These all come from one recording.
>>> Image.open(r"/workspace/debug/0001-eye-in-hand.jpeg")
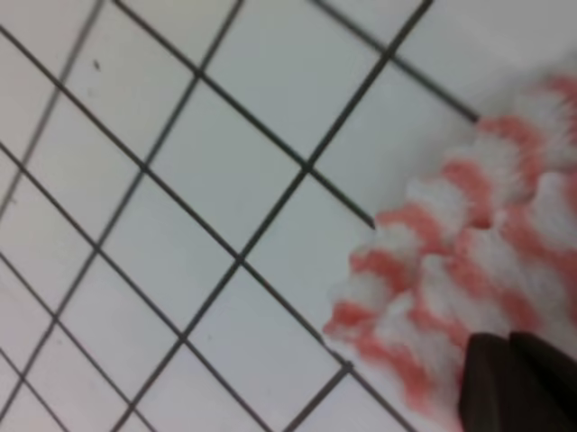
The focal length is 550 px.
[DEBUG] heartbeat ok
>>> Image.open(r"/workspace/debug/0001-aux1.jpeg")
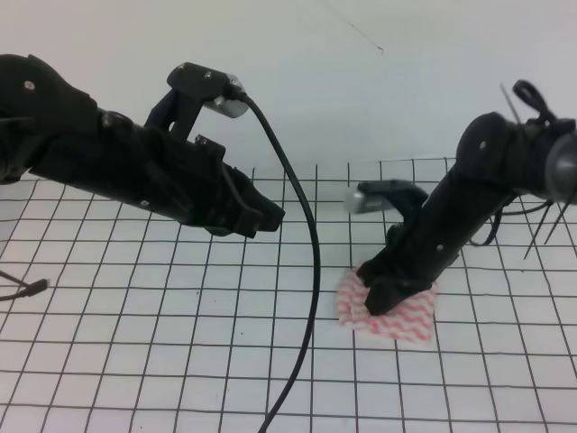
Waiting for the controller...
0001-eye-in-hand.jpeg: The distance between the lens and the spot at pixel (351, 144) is 14.1 cm.
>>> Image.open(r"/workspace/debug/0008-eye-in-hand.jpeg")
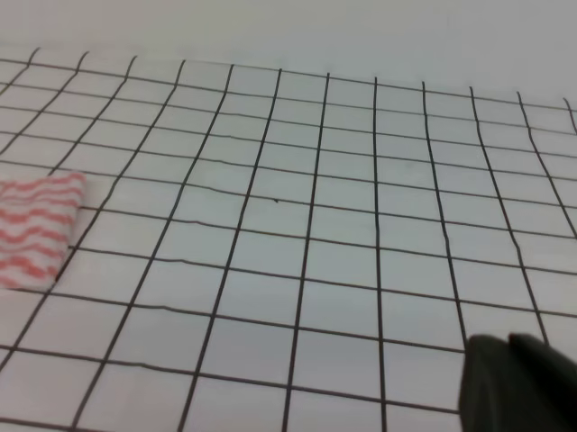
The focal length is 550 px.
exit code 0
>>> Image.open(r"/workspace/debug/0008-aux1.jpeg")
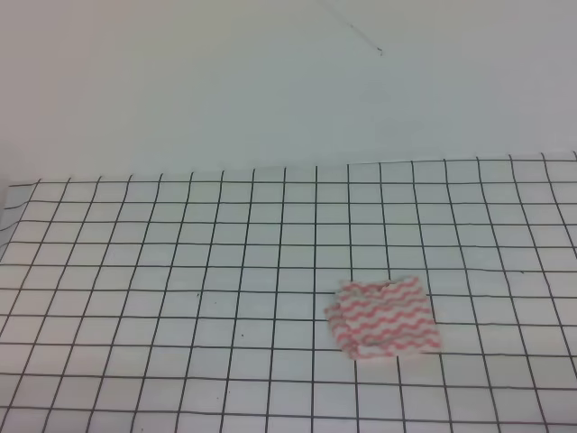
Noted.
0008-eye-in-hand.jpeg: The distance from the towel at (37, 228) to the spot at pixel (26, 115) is 12.8 cm.
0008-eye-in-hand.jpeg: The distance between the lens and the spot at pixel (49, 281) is 29.2 cm.
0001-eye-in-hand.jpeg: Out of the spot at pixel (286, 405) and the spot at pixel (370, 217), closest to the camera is the spot at pixel (370, 217).
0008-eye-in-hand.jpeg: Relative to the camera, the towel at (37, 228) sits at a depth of 32.0 cm.
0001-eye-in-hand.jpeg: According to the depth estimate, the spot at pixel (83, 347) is 20.4 cm from the camera.
